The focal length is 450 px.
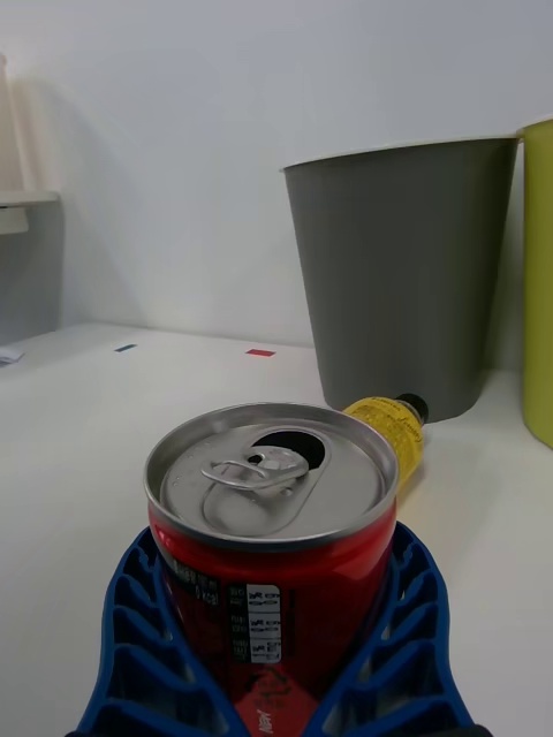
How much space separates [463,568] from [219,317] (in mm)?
569

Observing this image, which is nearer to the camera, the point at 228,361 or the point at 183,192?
the point at 228,361

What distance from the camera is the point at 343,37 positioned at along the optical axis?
492mm

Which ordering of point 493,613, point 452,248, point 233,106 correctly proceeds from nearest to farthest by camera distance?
point 493,613, point 452,248, point 233,106

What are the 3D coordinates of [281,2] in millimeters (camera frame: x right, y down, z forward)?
(8, -425, 518)

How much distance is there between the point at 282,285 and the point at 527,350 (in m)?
0.37

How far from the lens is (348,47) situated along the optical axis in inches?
19.41

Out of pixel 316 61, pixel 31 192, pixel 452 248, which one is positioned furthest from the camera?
pixel 31 192

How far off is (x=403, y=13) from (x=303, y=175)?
0.826 ft

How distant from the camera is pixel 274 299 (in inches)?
26.39

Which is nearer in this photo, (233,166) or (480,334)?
(480,334)

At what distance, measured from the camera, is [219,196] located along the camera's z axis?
0.66 m

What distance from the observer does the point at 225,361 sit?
0.63m

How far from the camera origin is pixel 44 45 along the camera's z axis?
0.76 meters

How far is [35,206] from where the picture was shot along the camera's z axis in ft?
3.03

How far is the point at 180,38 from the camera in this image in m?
0.61

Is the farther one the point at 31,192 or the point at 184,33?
the point at 31,192

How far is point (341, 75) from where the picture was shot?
1.662ft

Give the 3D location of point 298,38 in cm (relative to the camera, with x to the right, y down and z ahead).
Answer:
(2.8, -38.6, 52.0)

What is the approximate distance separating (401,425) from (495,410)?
16.9cm

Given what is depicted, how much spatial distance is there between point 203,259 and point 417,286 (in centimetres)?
44.8

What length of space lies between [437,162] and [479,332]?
0.504 feet

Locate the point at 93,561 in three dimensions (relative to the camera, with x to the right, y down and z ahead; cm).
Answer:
(-11.3, 12.0, 28.1)
